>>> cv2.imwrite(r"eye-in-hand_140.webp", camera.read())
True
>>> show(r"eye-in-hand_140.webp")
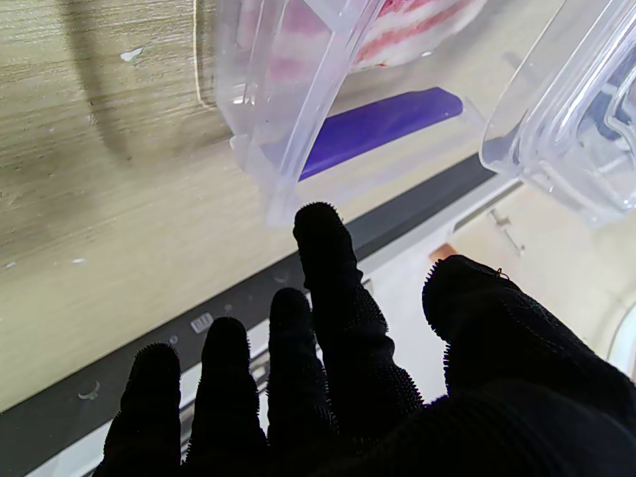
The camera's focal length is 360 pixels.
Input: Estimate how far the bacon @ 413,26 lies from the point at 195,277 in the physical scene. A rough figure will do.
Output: The distance is about 293 millimetres.
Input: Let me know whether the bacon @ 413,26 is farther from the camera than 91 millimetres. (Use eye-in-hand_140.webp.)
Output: yes
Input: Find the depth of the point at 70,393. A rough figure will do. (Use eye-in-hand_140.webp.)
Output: Close to 388 millimetres.
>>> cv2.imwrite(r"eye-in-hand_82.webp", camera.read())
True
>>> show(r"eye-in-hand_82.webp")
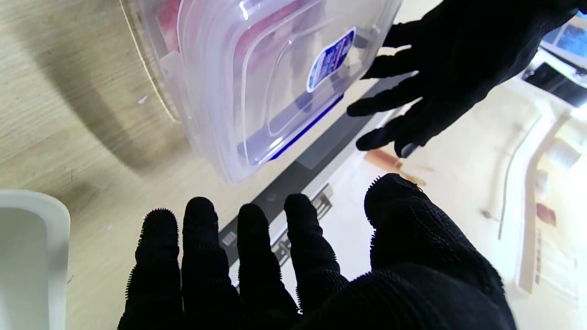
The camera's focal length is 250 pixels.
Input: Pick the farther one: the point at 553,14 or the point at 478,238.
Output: Probably the point at 478,238.
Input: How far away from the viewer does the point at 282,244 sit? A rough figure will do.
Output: The camera is 494 millimetres from the point at 282,244.
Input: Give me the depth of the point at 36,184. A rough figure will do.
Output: Approximately 150 millimetres.
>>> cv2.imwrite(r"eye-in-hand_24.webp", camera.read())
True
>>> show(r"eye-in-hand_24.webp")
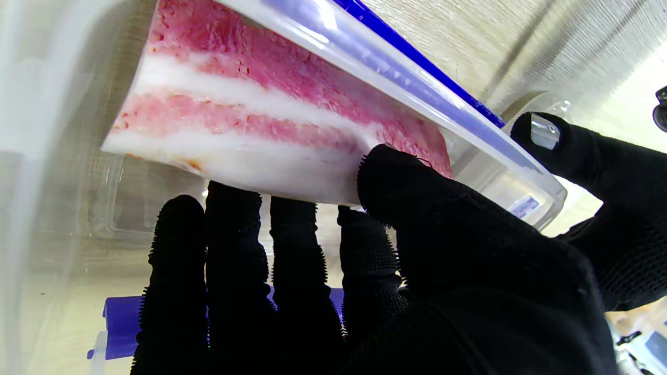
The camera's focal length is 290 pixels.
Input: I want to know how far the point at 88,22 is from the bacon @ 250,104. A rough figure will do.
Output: I'd say 52 millimetres.
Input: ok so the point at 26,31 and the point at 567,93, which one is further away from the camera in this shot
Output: I'd go with the point at 567,93.
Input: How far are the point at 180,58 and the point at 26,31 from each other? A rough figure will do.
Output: Roughly 46 millimetres.
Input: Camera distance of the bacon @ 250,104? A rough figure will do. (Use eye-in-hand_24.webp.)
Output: The depth is 87 millimetres.
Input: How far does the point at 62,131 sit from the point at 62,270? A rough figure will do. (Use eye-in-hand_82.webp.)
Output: I'd say 84 millimetres.
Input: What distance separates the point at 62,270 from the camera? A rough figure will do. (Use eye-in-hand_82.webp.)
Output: Approximately 150 millimetres.
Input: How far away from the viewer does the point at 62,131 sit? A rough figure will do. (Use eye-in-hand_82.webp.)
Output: About 142 millimetres.
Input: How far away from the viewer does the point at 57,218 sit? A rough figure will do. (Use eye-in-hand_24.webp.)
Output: Approximately 117 millimetres.
